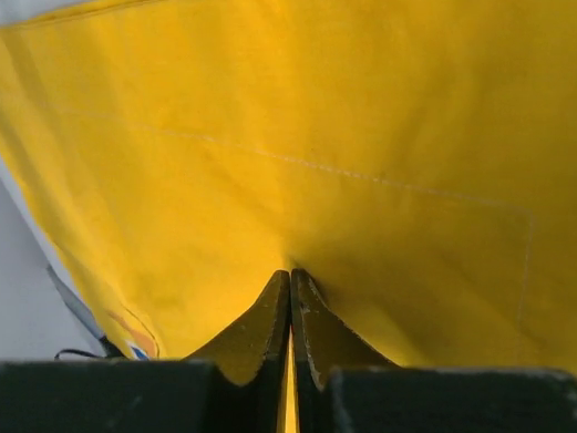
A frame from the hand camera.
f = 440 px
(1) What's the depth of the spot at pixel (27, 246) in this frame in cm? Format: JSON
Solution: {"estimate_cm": 72.3}
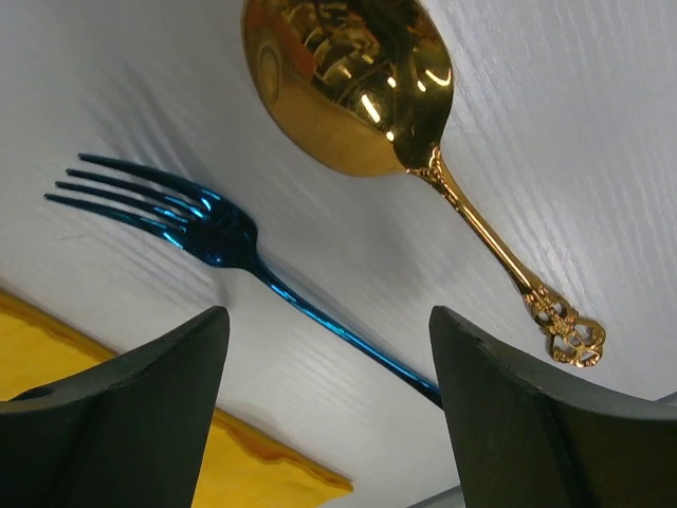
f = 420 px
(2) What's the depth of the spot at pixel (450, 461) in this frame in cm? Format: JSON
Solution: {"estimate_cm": 24.5}
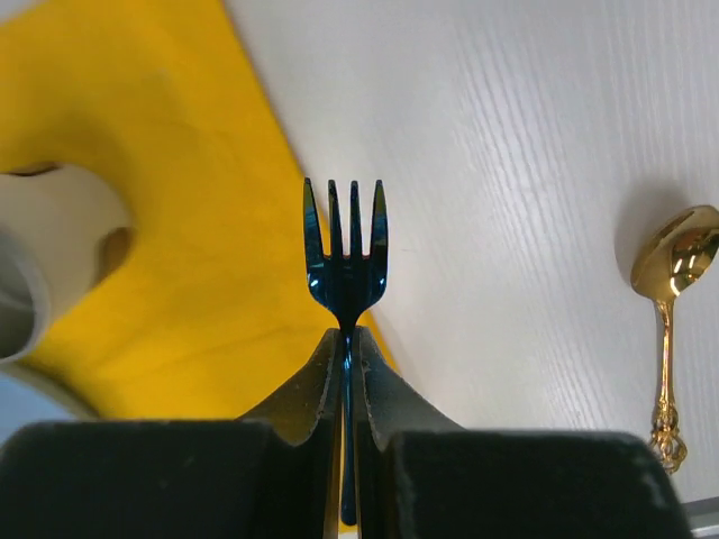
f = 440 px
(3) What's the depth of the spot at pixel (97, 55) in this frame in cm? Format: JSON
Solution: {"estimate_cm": 21.2}
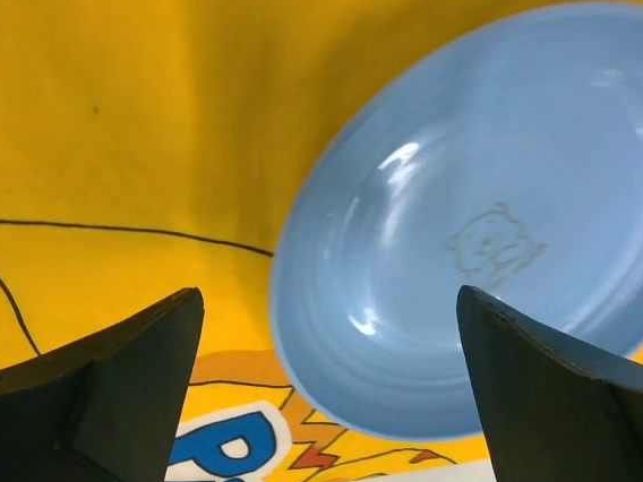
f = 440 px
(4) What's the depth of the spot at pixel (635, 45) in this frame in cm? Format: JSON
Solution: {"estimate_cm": 14.3}
